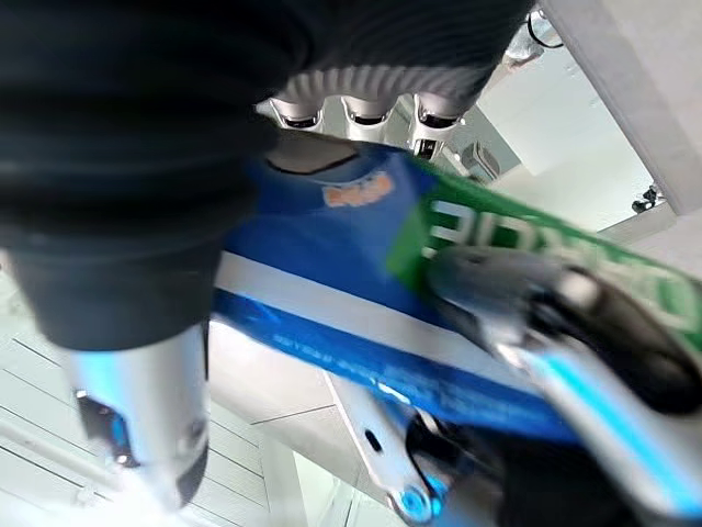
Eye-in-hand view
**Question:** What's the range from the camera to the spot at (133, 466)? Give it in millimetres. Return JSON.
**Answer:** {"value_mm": 75}

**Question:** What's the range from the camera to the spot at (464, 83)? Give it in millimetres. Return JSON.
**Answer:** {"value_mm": 88}

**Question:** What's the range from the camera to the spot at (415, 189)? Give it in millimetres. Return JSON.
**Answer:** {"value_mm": 101}

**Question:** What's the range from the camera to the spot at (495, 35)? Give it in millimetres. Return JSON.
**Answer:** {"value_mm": 71}

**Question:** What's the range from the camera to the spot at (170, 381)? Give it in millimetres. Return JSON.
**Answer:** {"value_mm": 76}

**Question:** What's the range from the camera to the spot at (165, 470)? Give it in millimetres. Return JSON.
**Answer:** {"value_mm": 82}

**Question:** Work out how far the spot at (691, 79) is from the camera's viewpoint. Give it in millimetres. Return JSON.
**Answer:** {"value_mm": 377}

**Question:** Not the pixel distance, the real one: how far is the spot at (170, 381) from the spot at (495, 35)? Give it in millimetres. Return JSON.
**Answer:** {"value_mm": 100}

